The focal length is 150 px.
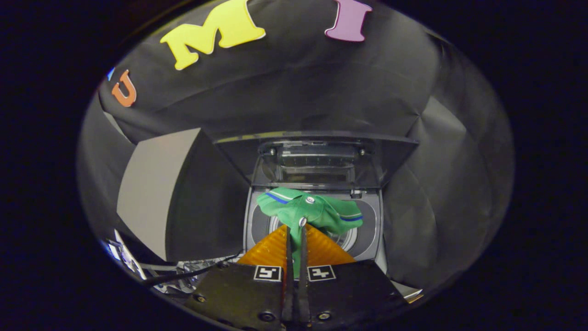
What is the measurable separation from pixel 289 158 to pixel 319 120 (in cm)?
53.7

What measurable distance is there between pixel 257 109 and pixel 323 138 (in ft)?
1.734

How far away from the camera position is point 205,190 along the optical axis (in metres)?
0.288

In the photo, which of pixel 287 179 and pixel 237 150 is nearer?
pixel 237 150

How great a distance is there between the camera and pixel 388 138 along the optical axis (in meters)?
0.192

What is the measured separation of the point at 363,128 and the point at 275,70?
0.526m

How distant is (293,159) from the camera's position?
0.254 meters

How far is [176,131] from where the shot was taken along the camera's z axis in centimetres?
66.4

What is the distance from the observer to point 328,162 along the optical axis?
0.253 meters

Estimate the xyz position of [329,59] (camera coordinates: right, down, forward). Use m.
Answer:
(0.112, -0.441, 0.379)

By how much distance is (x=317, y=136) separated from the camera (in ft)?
0.697

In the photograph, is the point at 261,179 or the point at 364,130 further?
the point at 364,130

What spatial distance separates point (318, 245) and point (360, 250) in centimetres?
28.3

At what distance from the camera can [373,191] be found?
33.4 centimetres

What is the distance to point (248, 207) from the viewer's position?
396mm

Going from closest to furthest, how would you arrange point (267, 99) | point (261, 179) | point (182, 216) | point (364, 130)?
point (182, 216) → point (261, 179) → point (267, 99) → point (364, 130)

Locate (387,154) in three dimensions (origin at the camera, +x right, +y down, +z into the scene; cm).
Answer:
(15.6, -2.6, 22.3)

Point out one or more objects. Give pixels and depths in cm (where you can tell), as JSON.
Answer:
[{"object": "green garment", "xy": [308, 212]}, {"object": "grey box-like panel", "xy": [151, 193]}, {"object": "small top-loading washing machine", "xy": [375, 225], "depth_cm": 29.7}]
